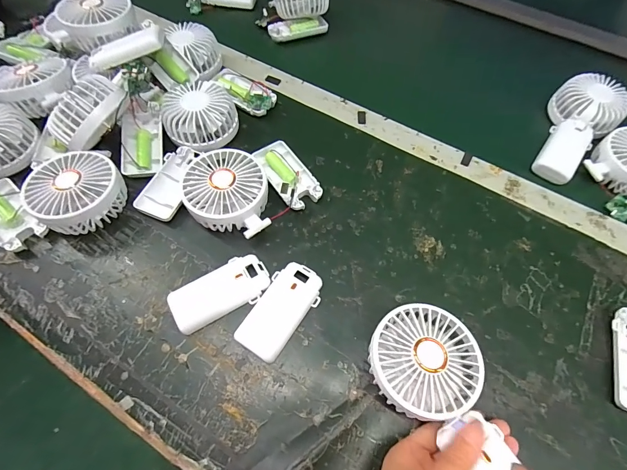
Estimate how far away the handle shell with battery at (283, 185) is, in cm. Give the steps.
Edges: (270, 144), (315, 202)
Physical size ≈ 8.6 cm
Size in pixels = √((315 - 270)² + (202 - 144)²) = 73 px
Focal length ≈ 340 px
Depth = focal length × physical size / size in pixels = 340 × 8.6 / 73 = 40.1 cm
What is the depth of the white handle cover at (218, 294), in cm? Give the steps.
Edges: (172, 316), (266, 269)
Physical size ≈ 10.1 cm
Size in pixels = √((266 - 172)² + (316 - 269)²) = 105 px
Depth = focal length × physical size / size in pixels = 340 × 10.1 / 105 = 32.7 cm
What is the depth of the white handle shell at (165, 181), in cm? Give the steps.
Edges: (193, 150), (148, 216)
Physical size ≈ 8.9 cm
Size in pixels = √((193 - 148)² + (216 - 150)²) = 80 px
Depth = focal length × physical size / size in pixels = 340 × 8.9 / 80 = 37.8 cm
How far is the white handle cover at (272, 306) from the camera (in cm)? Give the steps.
Edges: (310, 269), (251, 351)
Physical size ≈ 9.6 cm
Size in pixels = √((310 - 251)² + (351 - 269)²) = 101 px
Depth = focal length × physical size / size in pixels = 340 × 9.6 / 101 = 32.3 cm
